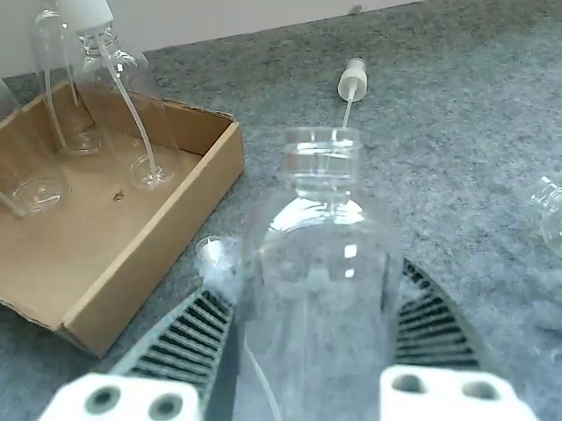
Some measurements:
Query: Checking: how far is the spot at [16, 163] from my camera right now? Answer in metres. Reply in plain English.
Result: The depth of the spot at [16, 163] is 0.273 m.
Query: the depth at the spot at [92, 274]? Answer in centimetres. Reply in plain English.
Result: Looking through the camera, the spot at [92, 274] is about 23.2 cm away.
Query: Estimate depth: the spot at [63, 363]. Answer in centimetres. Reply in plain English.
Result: From where the picture was taken, the spot at [63, 363] is about 20.0 cm away.
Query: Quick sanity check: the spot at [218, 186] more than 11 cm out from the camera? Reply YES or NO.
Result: YES.
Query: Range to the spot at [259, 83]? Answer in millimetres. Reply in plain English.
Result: The distance between the lens and the spot at [259, 83] is 355 mm.
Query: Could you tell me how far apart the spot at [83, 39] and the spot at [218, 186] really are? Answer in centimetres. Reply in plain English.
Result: The spot at [83, 39] and the spot at [218, 186] are 10.6 cm apart.
